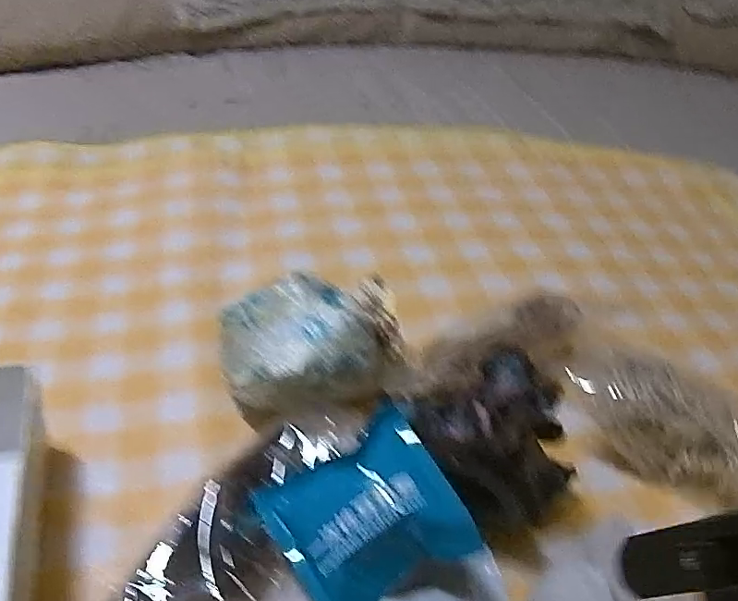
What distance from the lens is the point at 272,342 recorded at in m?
0.311

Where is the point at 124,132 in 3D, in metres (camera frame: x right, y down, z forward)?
(-0.218, -0.160, 0.586)

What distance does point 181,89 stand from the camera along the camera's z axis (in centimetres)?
68.1

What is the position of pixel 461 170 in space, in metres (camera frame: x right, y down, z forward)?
(0.072, -0.106, 0.548)

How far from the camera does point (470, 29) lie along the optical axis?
0.855 meters

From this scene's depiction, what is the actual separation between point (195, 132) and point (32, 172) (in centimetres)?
14.5

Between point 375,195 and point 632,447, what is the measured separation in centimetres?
27.5

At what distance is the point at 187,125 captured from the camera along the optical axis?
0.601 metres

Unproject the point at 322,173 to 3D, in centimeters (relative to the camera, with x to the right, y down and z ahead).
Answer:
(-3.5, -9.9, 52.5)

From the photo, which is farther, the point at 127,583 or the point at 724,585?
the point at 127,583

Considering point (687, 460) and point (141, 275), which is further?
point (141, 275)

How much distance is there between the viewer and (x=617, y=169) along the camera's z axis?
0.590 metres

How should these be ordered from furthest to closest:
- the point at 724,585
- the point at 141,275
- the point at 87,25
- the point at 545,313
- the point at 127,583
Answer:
the point at 87,25 → the point at 141,275 → the point at 545,313 → the point at 127,583 → the point at 724,585

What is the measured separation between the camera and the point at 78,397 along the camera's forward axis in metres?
0.328

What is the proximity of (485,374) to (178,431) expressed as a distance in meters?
0.147

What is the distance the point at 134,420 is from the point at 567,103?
1.957 ft

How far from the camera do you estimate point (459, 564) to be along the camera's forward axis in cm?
24.6

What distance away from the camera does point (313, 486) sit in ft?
0.782

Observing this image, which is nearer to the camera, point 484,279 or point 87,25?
point 484,279

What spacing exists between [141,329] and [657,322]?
31.2 cm

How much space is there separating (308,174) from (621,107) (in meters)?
0.418

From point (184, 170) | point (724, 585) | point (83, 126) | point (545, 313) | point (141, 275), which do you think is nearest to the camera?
point (724, 585)

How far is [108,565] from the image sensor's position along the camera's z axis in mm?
249
